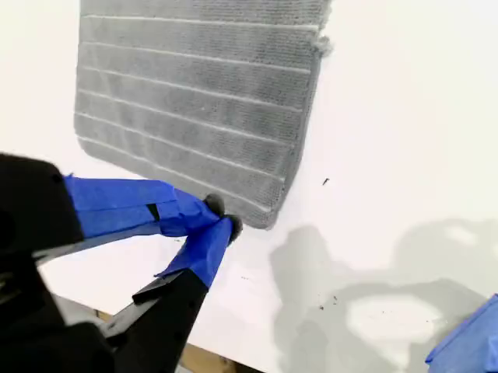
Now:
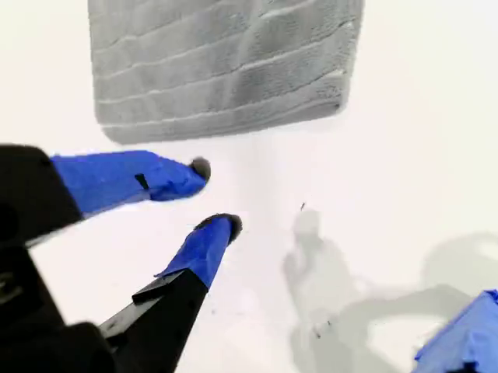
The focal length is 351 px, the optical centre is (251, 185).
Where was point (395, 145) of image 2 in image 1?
[440, 132]
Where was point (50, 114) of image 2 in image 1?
[59, 55]
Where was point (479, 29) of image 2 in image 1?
out of view
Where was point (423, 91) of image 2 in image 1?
[482, 77]
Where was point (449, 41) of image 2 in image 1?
out of view
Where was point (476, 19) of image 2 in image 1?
out of view
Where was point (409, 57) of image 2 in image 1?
[473, 38]
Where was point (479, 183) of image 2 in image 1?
out of view
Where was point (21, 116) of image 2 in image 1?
[26, 54]
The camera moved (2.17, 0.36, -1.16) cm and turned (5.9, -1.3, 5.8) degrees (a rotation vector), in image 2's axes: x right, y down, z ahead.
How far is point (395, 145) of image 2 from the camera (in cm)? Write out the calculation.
Match in image 1: (440, 132)
Lens distortion: small
Without the rotation = (440, 132) rotated by (-5.9, 1.3, -5.8) degrees = (443, 149)
Disparity in x = 443 − 395 = 48 px
Pixels from centre = 443 − 251 = 192 px
Depth = (focal length × move right − pixels from centre × move ahead) ÷ disparity = (351 × 2.17 − 192 × (-1.16)) ÷ 48 = (761.67 − (-222.72)) ÷ 48 = 984.39 ÷ 48 = 20.5 cm
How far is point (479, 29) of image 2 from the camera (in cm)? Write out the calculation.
Match in image 1: out of view, so can't triangulate
Depth by eye ≈ 16.9 cm
